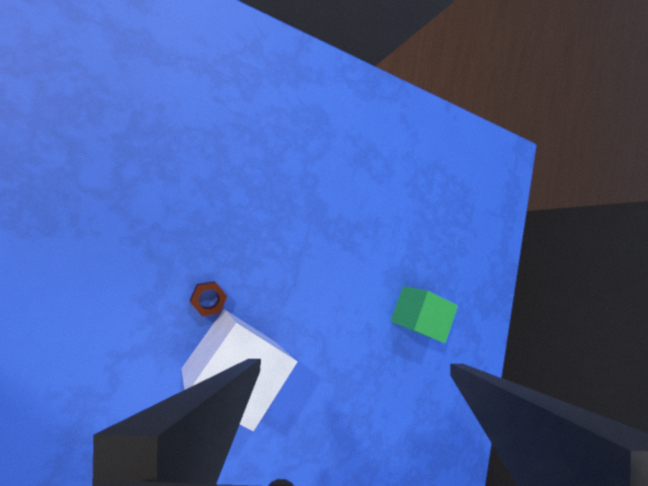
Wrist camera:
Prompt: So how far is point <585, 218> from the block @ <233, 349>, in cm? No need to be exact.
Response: 58

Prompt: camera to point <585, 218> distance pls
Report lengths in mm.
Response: 547

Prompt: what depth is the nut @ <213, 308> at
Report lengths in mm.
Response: 223

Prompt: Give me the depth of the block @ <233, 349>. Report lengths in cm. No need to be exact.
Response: 19

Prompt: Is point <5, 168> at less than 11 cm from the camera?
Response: no

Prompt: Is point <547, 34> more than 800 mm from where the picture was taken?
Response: yes

